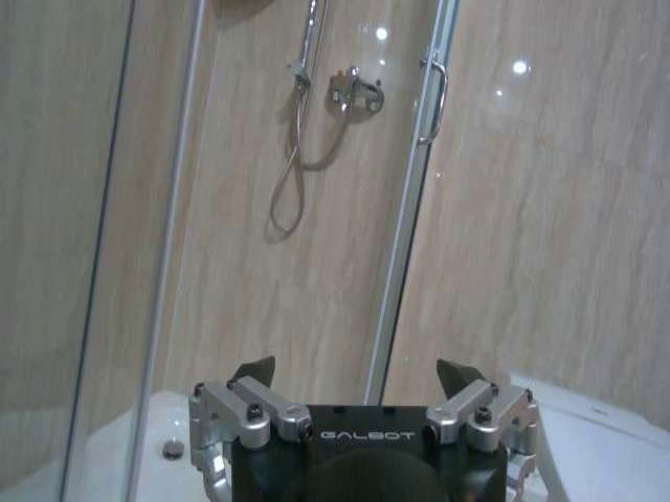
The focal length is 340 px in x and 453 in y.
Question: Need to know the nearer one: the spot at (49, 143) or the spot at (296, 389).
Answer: The spot at (49, 143).

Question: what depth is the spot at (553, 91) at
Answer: 1.28 meters.

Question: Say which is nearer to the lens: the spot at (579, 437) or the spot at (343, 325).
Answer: The spot at (579, 437).

